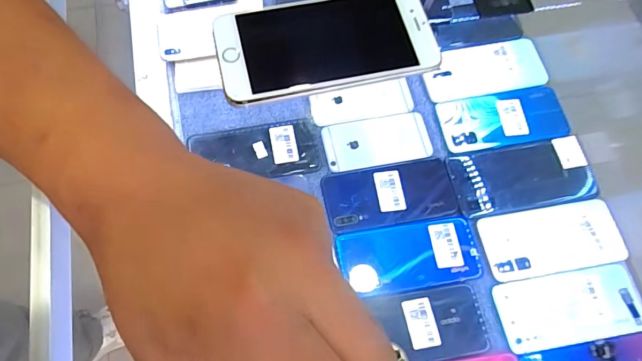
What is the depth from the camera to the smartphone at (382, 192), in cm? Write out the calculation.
Opposite edges: (325, 206), (452, 185)
True size across the view ≈ 16.0 cm
Size in pixels = √((452 − 325)² + (206 − 185)²) = 129 px
Focal length ≈ 430 px
Distance = focal length × true size ÷ size in pixels = 430 × 16.0 ÷ 129 = 53.3 cm
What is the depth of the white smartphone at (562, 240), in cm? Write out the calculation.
Opposite edges: (484, 252), (619, 230)
True size across the view ≈ 16.2 cm
Size in pixels = √((619 − 484)² + (252 − 230)²) = 137 px
Distance = focal length × true size ÷ size in pixels = 430 × 16.2 ÷ 137 = 50.8 cm
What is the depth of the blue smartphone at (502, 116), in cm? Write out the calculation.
Opposite edges: (441, 130), (562, 110)
True size across the view ≈ 16.1 cm
Size in pixels = √((562 − 441)² + (130 − 110)²) = 123 px
Distance = focal length × true size ÷ size in pixels = 430 × 16.1 ÷ 123 = 56.3 cm
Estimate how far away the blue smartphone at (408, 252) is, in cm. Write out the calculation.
Opposite edges: (340, 269), (477, 246)
True size across the view ≈ 16.3 cm
Size in pixels = √((477 − 340)² + (269 − 246)²) = 139 px
Distance = focal length × true size ÷ size in pixels = 430 × 16.3 ÷ 139 = 50.4 cm
